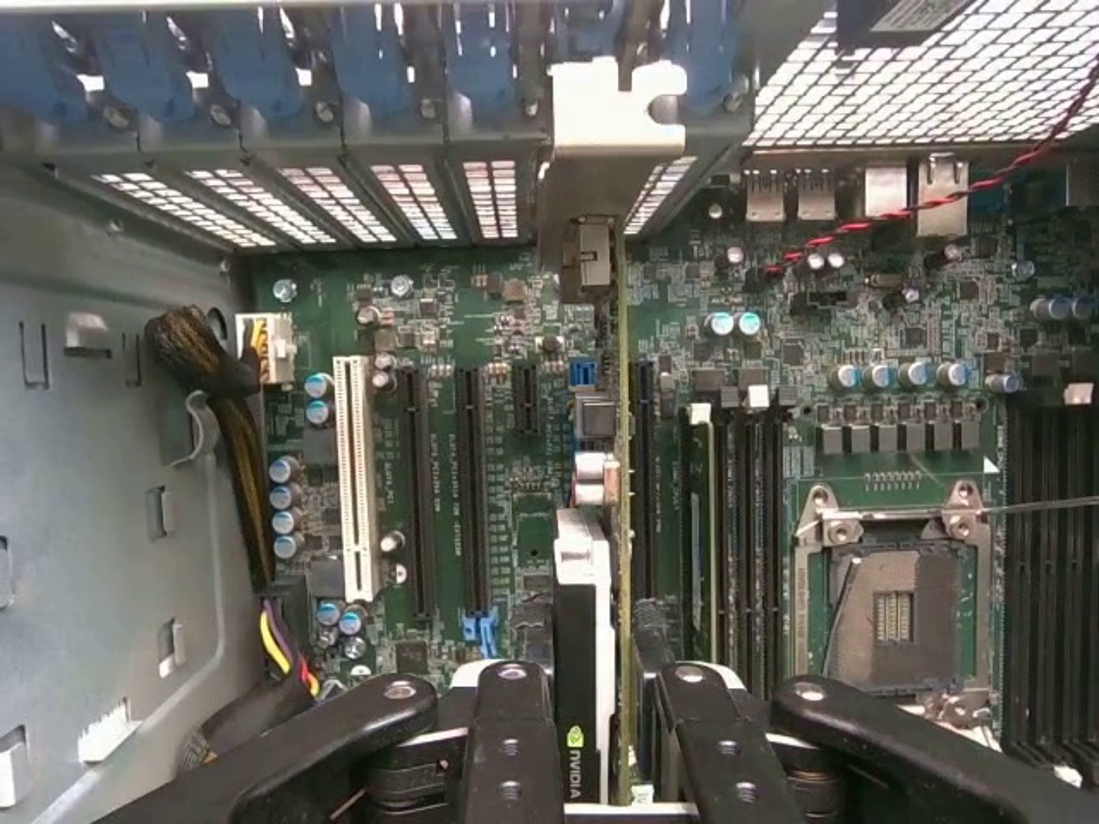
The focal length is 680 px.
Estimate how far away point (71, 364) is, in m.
0.153
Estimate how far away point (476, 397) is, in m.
0.238
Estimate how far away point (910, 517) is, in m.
0.246
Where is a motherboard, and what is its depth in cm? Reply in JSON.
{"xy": [814, 484], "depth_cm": 25.1}
